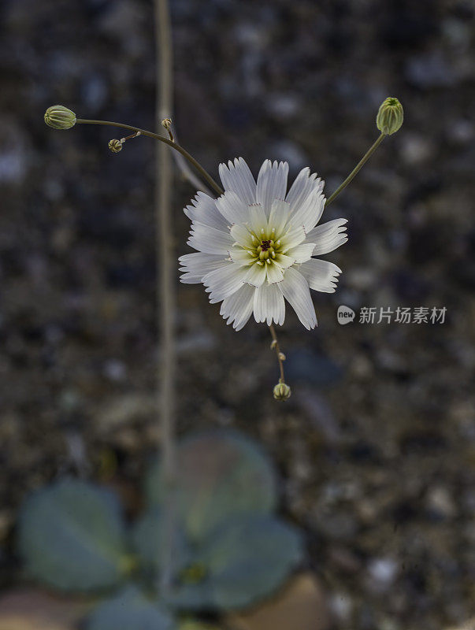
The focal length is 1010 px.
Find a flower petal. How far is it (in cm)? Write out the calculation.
Location: (298, 297)
Edge pixels: (287, 269), (313, 327)
Apparent span = √((313 - 287)² + (327 - 269)²) = 64 px
True span ≈ 1.2 cm
Depth = focal length × true span / apparent span = 1010 × 1.2 / 64 = 18.9 cm
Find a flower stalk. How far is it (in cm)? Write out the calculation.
Location: (162, 140)
Edge pixels: (77, 118), (222, 190)
Apparent span = √((222 - 77)² + (190 - 118)²) = 162 px
True span ≈ 2.9 cm
Depth = focal length × true span / apparent span = 1010 × 2.9 / 162 = 18.1 cm
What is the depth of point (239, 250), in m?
0.190
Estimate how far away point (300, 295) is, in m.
0.185
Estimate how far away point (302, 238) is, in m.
0.184
